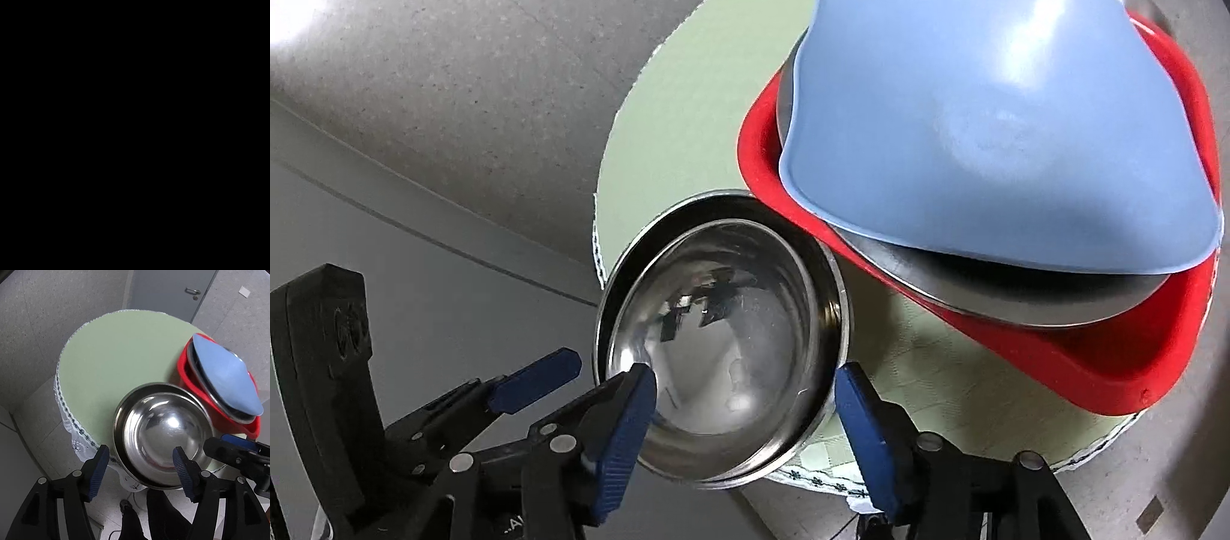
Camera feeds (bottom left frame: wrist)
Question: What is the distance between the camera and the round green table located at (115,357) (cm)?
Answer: About 33.6 cm

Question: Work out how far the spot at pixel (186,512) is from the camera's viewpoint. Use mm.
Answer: About 912 mm

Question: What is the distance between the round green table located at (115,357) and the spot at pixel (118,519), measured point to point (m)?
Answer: About 1.328 m

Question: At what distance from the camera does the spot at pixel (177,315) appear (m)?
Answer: About 1.189 m

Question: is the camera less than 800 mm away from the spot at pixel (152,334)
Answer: Yep

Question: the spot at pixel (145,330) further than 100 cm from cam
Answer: Nope

